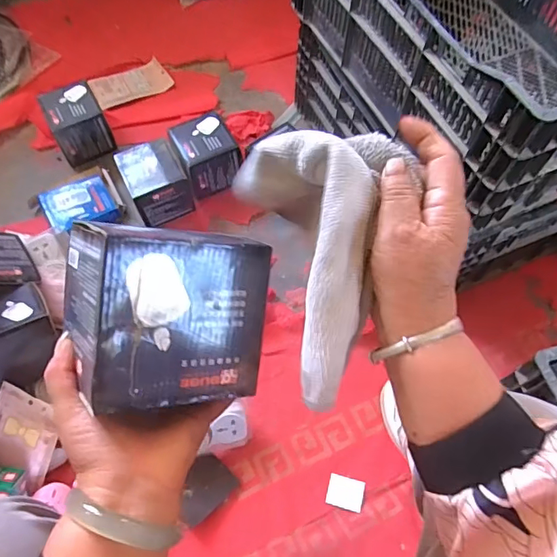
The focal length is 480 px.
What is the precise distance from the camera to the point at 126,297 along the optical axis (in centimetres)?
28.6

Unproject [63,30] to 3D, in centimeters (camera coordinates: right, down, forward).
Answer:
(-57.3, -66.3, 127.8)

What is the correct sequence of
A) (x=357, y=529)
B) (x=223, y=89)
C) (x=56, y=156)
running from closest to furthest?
(x=357, y=529) < (x=56, y=156) < (x=223, y=89)

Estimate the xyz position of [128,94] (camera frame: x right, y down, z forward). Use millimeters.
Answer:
(-366, -451, 1170)

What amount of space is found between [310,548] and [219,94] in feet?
3.282

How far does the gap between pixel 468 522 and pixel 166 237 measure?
240mm

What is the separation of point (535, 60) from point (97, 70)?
0.999m

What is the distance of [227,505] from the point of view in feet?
2.468

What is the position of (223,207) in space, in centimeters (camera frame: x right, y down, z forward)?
(-11.6, -14.9, 100.5)

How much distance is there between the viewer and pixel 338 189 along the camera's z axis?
0.291 metres

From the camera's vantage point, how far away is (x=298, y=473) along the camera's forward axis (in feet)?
2.520

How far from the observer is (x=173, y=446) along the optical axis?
1.039 feet

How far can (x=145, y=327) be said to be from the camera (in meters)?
0.297

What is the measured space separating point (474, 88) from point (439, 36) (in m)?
0.085

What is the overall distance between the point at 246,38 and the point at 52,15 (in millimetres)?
539

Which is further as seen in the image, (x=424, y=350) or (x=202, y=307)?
(x=202, y=307)

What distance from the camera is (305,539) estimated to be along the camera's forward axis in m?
0.717

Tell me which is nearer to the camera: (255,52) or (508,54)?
(508,54)

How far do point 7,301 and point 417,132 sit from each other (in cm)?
69.8

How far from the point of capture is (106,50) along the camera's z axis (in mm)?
1250

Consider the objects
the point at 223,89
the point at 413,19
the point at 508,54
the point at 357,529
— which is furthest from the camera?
the point at 223,89

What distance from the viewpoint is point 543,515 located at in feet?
0.856

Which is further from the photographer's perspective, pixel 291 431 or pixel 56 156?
pixel 56 156
